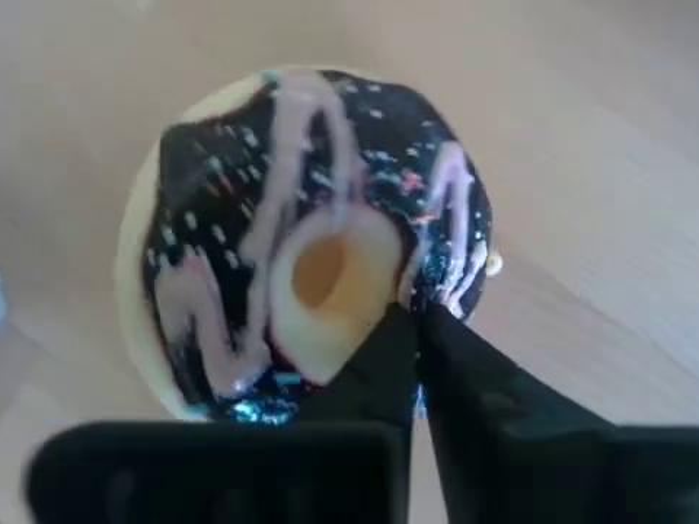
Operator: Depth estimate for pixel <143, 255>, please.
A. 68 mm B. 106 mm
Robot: B
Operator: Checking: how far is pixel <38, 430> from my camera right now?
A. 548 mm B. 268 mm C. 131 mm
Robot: C
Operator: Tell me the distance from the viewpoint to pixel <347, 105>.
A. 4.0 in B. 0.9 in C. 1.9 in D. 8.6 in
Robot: A
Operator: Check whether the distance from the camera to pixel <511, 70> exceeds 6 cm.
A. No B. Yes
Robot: B
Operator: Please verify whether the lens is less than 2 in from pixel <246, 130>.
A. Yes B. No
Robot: B
